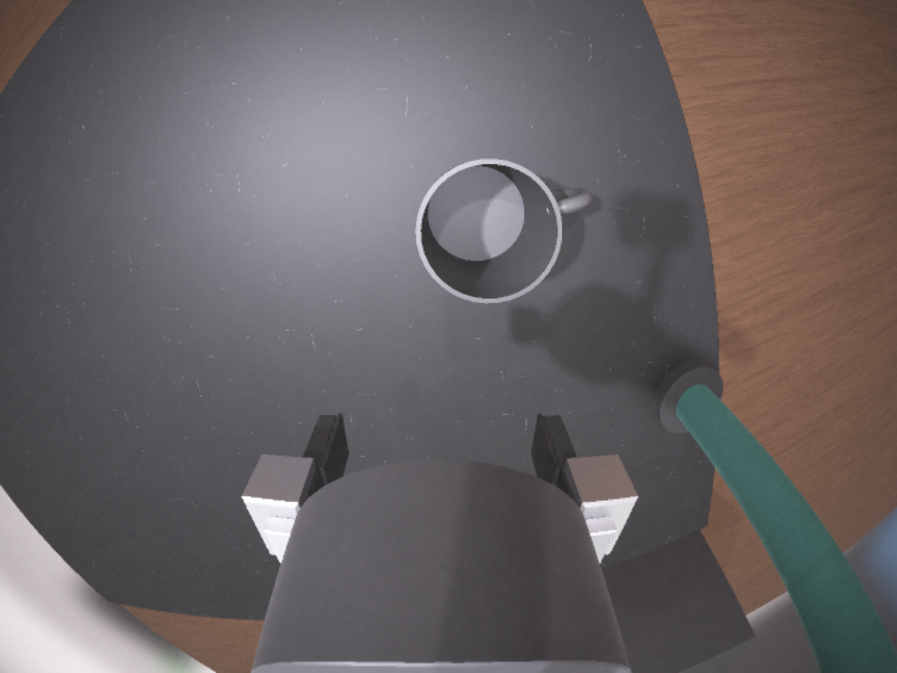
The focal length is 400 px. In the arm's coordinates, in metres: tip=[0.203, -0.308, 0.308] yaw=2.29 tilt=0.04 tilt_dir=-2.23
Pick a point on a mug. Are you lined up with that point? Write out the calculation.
Mug: at (492, 229)
Going straight down, the gripper lands at: (442, 273)
Gap right in the picture ≈ 0.042 m
Gap up in the picture ≈ 0.042 m
Picture right, in the arm's axes = (cos(yaw), sin(yaw)) = (cos(2.29), sin(2.29)) = (-0.659, 0.752)
Picture up, in the arm's axes = (-sin(yaw), cos(yaw)) = (-0.752, -0.659)
Move = gap right · picture right + gap up · picture up = 0.042 · (-0.659, 0.752) + 0.042 · (-0.752, -0.659) = (-0.059, 0.004) m
New position = tip + move = (0.203, -0.308) + (-0.059, 0.004) = (0.144, -0.304) m
Distance to move = √((-0.059)² + 0.004²) = 0.059 m
Lined up (within 0.02 m)? 0.059 ≥ 0.02, so no
